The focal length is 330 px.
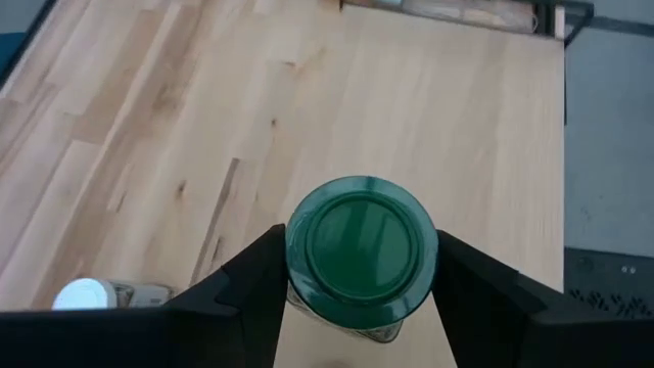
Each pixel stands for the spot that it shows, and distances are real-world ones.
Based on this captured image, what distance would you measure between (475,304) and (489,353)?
10 millimetres

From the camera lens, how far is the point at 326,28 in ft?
1.585

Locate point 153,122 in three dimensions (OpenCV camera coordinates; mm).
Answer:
(-235, -87, 444)

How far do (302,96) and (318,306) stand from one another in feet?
1.279

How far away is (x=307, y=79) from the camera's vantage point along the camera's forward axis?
0.456 m

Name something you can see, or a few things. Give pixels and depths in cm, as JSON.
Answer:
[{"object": "green lid", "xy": [360, 250], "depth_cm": 9.4}]

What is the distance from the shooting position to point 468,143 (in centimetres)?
25.7

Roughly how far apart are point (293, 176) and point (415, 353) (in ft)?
0.828

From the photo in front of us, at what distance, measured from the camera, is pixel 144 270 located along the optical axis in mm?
380

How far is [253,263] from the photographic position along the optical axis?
0.078m

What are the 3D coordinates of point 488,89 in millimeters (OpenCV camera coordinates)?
(133, -81, 272)

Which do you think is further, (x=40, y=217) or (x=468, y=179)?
(x=40, y=217)

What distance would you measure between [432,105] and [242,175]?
9.65 inches

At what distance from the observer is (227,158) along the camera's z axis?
16.60 inches

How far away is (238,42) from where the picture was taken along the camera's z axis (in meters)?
0.482

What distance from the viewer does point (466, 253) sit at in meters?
0.087

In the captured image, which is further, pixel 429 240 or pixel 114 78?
pixel 114 78

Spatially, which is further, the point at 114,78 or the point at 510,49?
the point at 114,78
